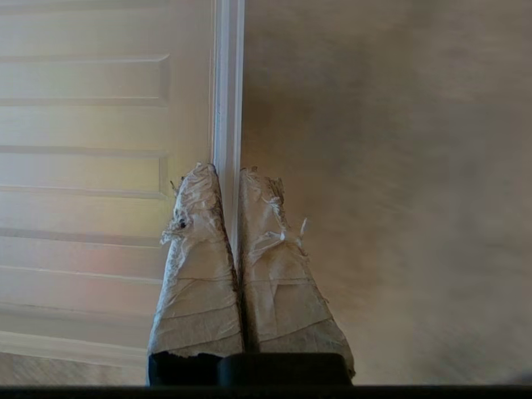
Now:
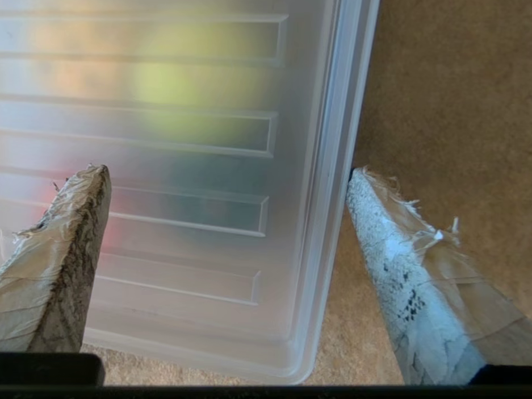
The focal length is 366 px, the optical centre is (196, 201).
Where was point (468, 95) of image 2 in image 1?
[309, 190]
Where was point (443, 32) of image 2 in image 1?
[291, 158]
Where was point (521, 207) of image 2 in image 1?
[348, 250]
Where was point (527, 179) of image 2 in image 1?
[348, 235]
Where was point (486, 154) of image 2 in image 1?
[324, 221]
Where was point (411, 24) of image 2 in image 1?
[274, 153]
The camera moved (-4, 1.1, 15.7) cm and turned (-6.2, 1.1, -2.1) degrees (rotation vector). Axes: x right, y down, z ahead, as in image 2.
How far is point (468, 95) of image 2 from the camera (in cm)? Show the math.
Same point in image 1: (309, 190)
Lens distortion: small
With the camera's turn undone = (309, 190) rotated by (6.2, -1.1, 2.1) degrees = (303, 154)
Disparity in x = 303 - 468 = -165 px
Pixels from centre = 303 - 196 = 107 px
Depth = (focal length · move right - pixels from centre · move ahead) / disparity = (366 · (-4) - 107 · 15.7) / (-165) = (-1464 - 1679.9) / (-165) = -3143.9 / (-165) = 19.1 cm
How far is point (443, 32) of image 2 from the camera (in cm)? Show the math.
Same point in image 1: (291, 158)
Lens distortion: small
With the camera's turn undone = (291, 158) rotated by (6.2, -1.1, 2.1) degrees = (287, 121)
Disparity in x = 287 - 443 = -156 px
Pixels from centre = 287 - 196 = 91 px
Depth = (focal length · move right - pixels from centre · move ahead) / disparity = (366 · (-4) - 91 · 15.7) / (-156) = (-1464 - 1428.7) / (-156) = -2892.7 / (-156) = 18.5 cm
